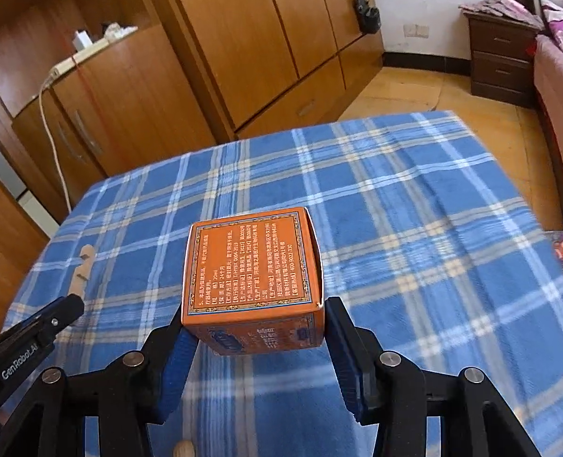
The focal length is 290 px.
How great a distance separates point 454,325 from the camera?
150mm

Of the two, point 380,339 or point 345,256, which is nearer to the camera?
point 380,339

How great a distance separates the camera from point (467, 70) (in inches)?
57.98

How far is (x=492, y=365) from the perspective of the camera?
0.124 metres

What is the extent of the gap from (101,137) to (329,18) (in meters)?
1.117

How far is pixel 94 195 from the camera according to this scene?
38.9 cm

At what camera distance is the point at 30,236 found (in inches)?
23.98

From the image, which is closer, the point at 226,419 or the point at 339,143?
the point at 226,419

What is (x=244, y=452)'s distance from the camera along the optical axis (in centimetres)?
13.0

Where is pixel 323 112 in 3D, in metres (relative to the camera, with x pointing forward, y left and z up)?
(1.254, -0.198, 0.532)

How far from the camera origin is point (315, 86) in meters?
1.140

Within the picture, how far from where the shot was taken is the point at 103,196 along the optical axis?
0.377 meters

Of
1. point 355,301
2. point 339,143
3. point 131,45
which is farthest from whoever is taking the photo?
point 131,45

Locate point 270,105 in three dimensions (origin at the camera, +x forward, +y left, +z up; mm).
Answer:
(954, 35, 428)

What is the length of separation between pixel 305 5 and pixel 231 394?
4.215ft

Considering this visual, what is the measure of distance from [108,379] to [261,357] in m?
0.125

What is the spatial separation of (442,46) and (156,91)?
185.3 cm

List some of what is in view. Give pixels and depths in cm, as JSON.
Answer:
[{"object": "small orange cardboard box", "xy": [253, 268], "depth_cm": 10.0}]
